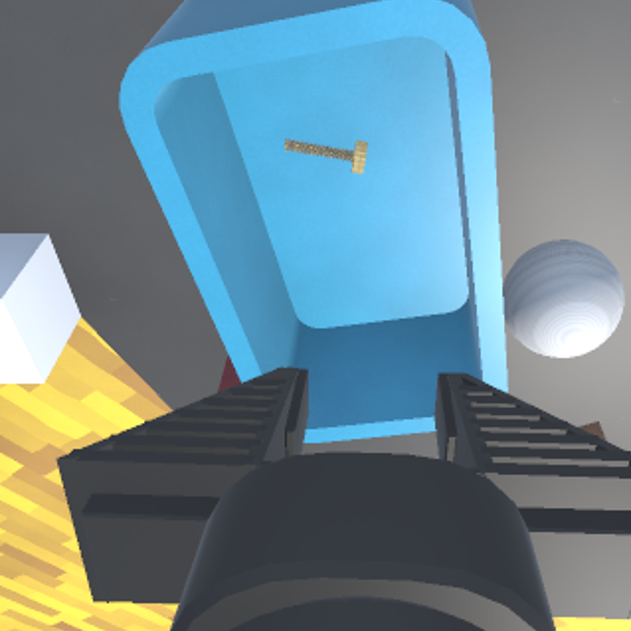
line length the bin near <313, 220> to the bolt near <333, 153>	29 millimeters.
measured depth of the bin near <313, 220>	217 millimeters.
distance camera to the point at <505, 212>	211 millimeters.
the ball near <562, 299> camera distance	189 millimeters.
distance from camera to the bolt near <333, 153>	194 millimeters.
distance camera to the point at <457, 542>	83 millimeters.
dist the ball near <562, 299> to the point at <457, 542>	126 millimeters.
